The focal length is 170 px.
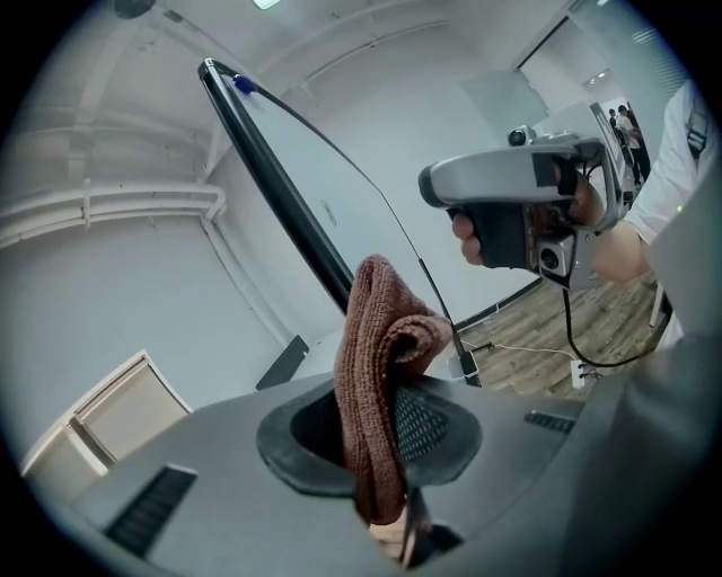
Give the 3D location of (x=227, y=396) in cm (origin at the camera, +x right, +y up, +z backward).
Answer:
(-110.3, -88.9, -102.9)

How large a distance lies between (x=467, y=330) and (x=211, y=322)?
269.1 cm

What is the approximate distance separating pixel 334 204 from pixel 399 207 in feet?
5.113

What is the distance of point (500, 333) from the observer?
1.500m

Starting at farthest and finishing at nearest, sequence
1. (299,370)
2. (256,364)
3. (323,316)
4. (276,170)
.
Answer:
(323,316)
(299,370)
(256,364)
(276,170)

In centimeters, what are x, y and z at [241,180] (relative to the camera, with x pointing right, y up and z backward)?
(-140.6, 124.5, -154.8)

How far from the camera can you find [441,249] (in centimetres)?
159.1

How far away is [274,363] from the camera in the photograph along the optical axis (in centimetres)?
144.0

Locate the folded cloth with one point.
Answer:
(377, 372)

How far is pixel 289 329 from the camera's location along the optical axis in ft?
6.312

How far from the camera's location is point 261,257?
5.941 ft

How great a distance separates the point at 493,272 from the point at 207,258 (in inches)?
119.58

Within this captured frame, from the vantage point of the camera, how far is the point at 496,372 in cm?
119.1

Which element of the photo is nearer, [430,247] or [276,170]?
[276,170]

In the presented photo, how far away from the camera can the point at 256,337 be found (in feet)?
5.113

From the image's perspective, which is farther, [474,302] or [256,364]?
[474,302]

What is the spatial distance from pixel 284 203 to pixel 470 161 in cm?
10.6

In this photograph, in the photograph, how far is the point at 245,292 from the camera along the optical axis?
164.6cm
